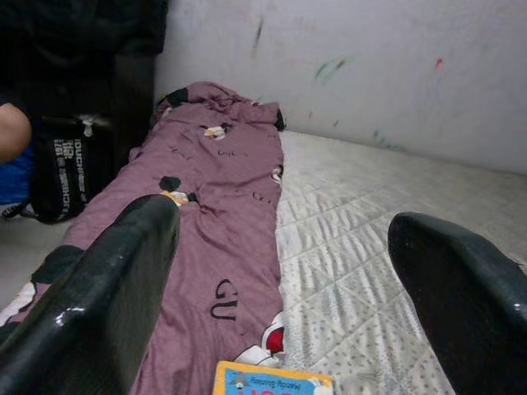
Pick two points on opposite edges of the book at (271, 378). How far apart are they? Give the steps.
Physical span: about 16.1 cm
Endpoints: (215, 378), (331, 378)
Span in the image = 331 - 215 = 116 px
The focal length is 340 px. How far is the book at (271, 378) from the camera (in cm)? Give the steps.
Depth = focal length * physical span / span in the image = 340 * 16.1 / 116 = 47.2 cm
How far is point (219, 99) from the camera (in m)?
1.344
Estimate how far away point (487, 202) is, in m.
1.177
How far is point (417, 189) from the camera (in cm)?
115.4
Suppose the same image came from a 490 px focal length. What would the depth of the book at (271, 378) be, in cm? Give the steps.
Depth = focal length * physical span / span in the image = 490 * 16.1 / 116 = 68.0 cm
